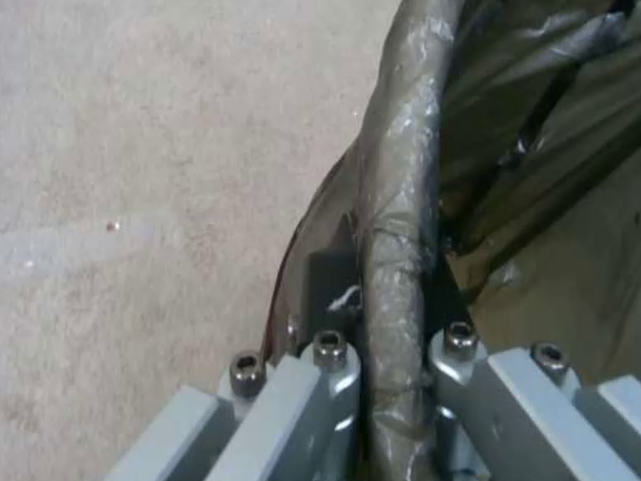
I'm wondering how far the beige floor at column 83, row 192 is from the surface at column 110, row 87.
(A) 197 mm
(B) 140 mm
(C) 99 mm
(B)
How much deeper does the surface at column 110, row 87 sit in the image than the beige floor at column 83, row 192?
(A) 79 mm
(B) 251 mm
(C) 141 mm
(A)
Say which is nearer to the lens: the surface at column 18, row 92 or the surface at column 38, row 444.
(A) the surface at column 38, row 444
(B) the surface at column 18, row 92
(A)
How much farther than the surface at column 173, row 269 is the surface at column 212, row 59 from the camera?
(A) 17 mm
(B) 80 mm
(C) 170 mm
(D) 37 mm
(C)
